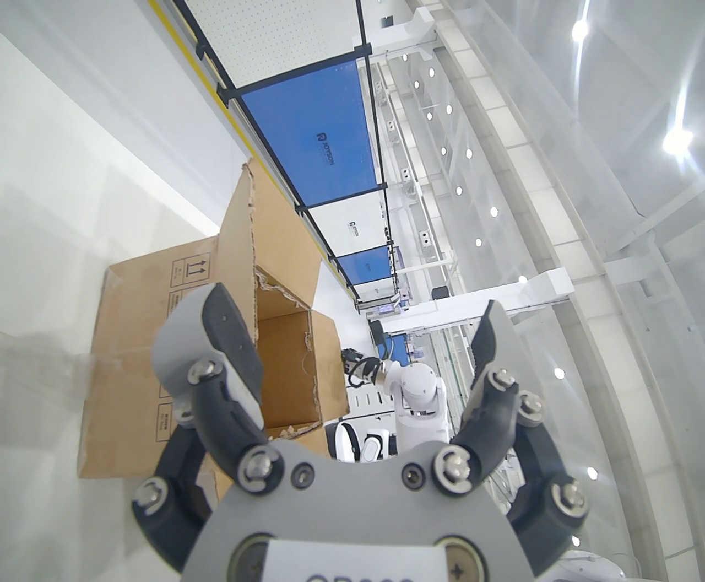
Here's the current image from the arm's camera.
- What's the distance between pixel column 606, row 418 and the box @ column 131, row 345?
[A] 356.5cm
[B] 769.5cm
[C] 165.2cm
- [B] 769.5cm
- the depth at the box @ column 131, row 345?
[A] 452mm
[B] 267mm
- [B] 267mm
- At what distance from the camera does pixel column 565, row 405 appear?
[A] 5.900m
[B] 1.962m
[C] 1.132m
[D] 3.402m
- [A] 5.900m
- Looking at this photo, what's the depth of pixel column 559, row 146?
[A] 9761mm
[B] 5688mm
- [B] 5688mm
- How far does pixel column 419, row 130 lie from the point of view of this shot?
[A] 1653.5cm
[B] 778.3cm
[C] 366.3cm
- [B] 778.3cm
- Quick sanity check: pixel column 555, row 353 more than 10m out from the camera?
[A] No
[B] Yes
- [A] No
